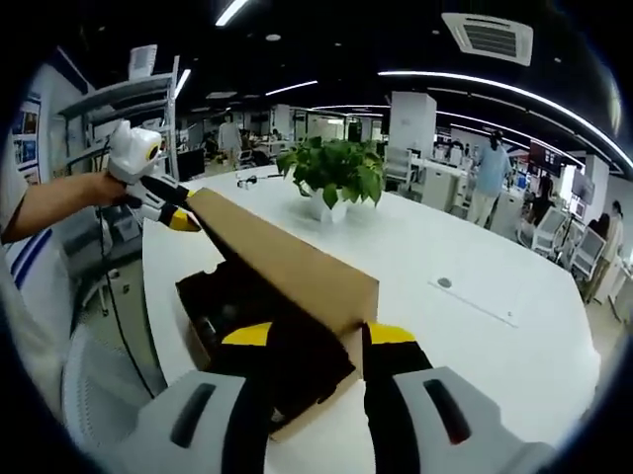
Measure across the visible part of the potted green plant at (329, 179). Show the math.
Real span ≈ 26.4 cm
Opposite edges: (307, 196), (369, 149)
Apparent span = √((369 - 307)² + (196 - 149)²) = 78 px
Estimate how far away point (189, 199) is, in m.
0.256
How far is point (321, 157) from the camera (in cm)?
58.6
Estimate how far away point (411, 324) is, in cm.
34.8
